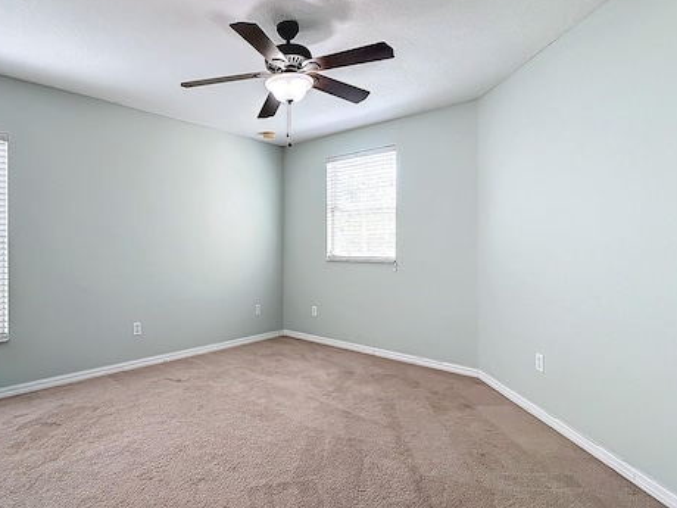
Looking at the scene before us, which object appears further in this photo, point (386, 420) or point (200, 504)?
point (386, 420)

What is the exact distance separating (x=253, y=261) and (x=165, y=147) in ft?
5.76

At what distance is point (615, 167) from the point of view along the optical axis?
241cm

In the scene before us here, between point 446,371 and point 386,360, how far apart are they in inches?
25.2

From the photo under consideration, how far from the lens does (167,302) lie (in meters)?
4.10

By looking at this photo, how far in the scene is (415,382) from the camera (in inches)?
147

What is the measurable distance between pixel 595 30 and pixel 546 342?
1957mm

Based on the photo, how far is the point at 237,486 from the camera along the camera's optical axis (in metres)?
2.00

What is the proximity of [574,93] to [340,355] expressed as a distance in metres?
3.16

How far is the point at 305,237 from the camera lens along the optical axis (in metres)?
5.24

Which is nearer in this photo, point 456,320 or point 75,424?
point 75,424

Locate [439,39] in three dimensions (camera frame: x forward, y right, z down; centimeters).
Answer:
(273, 64, -141)

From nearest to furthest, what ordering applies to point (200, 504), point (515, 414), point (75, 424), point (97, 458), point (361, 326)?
point (200, 504) < point (97, 458) < point (75, 424) < point (515, 414) < point (361, 326)

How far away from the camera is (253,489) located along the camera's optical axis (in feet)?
6.50

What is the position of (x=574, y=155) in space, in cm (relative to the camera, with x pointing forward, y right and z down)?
(273, 144, -62)

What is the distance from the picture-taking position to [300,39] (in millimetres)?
2584

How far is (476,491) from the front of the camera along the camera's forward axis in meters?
2.11

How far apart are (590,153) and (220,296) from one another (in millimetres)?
3729

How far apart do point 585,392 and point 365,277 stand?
244 centimetres

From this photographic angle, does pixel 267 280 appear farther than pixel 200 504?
Yes

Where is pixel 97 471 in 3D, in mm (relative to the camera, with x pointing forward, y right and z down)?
(2034, -1307, 1178)

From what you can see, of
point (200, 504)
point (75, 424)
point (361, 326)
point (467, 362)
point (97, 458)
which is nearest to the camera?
point (200, 504)

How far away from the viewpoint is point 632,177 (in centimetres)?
231
